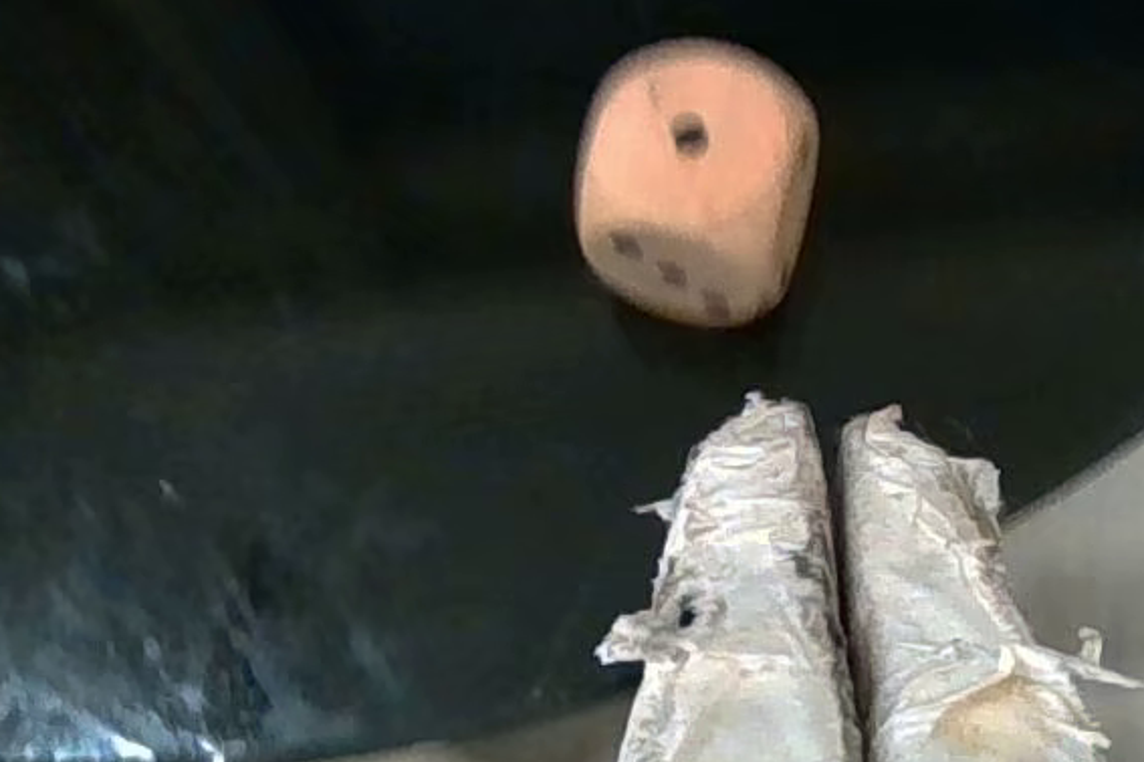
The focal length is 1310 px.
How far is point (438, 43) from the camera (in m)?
0.367
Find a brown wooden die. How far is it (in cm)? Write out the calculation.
Location: (695, 178)
Edges: (579, 161), (810, 201)
Apparent span = √((810 − 579)² + (201 − 161)²) = 234 px
Actual span ≈ 5.3 cm
Distance from the camera = focal length × actual span ÷ apparent span = 1310 × 5.3 ÷ 234 = 29.7 cm
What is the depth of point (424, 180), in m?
0.352
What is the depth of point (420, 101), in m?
0.361
